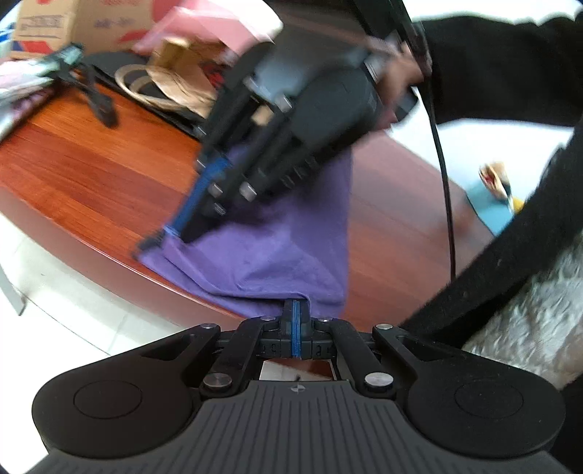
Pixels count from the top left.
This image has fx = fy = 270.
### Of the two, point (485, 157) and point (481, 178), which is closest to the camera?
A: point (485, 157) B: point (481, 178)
B

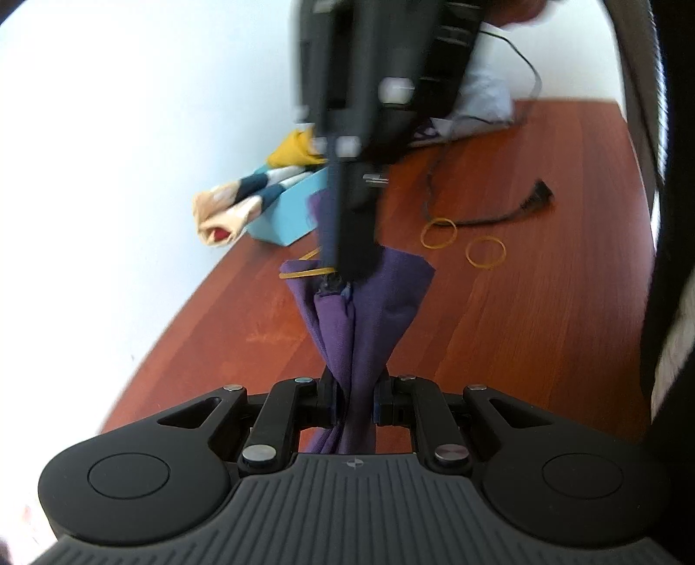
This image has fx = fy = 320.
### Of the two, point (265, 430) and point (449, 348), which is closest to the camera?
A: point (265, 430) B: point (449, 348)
A

